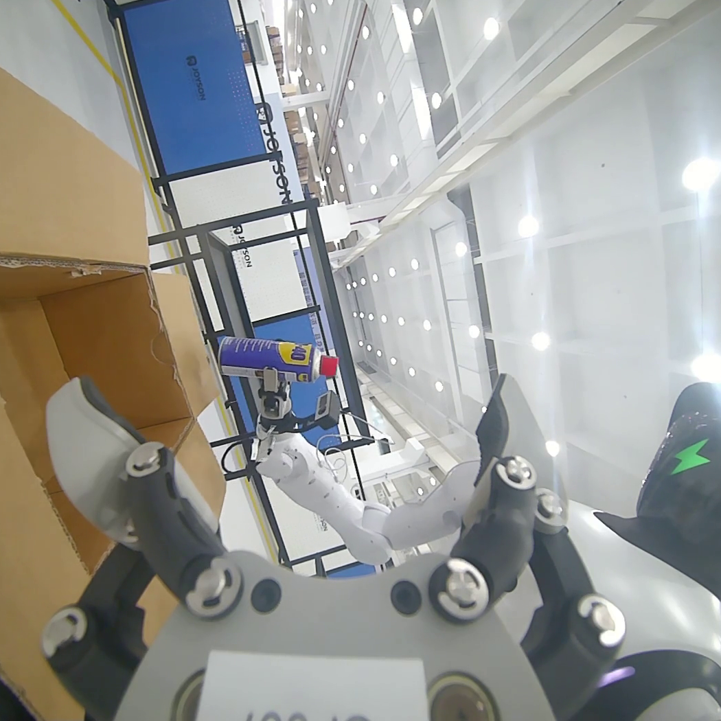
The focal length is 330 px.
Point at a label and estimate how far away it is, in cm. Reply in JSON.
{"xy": [246, 687], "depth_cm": 4.8}
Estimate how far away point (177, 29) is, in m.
2.467
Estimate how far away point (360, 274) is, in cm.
727.4
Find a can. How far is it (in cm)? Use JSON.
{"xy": [243, 357], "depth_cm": 52.9}
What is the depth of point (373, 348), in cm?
736.5
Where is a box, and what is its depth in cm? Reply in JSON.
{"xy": [26, 246], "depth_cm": 22.1}
